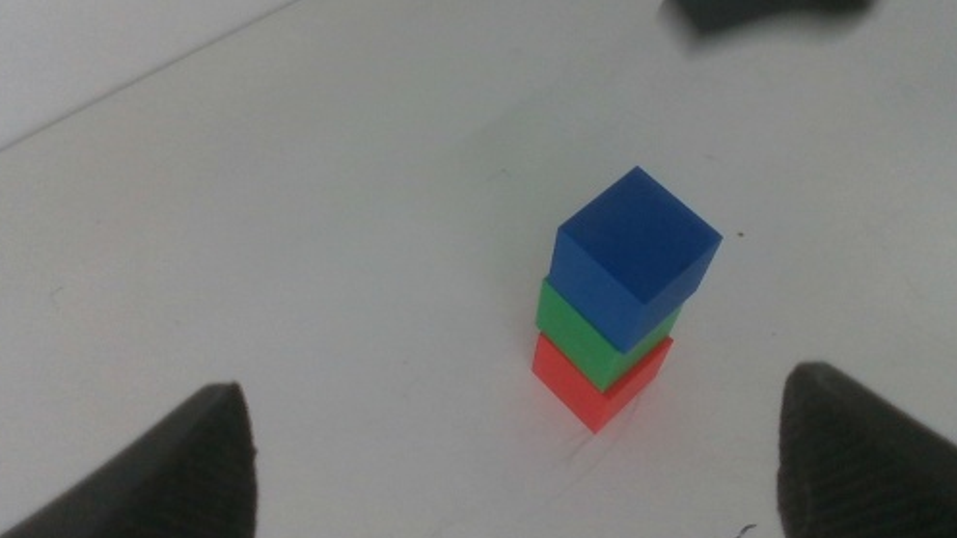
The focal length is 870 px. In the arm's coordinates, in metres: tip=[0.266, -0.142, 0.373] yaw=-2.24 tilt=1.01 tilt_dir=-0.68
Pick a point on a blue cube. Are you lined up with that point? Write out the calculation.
Blue cube: pixel (635, 255)
Where the gripper would land, going straight down: below the picture
Offset right in the picture ~ 0.054 m
Offset up in the picture ~ 0.154 m
Picture right, in the arm's axes = (cos(yaw), sin(yaw)) = (cos(-2.24), sin(-2.24)) = (-0.620, -0.784)
Picture up, in the arm's axes = (-sin(yaw), cos(yaw)) = (0.784, -0.620)
Move = offset right * picture right + offset up * picture up = 0.054 * (-0.620, -0.784) + 0.154 * (0.784, -0.620) = (0.087, -0.138) m
Target = tip + move = (0.266, -0.142) + (0.087, -0.138) = (0.353, -0.280) m
Distance to move = sqrt(0.087**2 + (-0.138)**2) = 0.163 m
Lined up (within 0.02 m)? 0.163 >= 0.02, so no
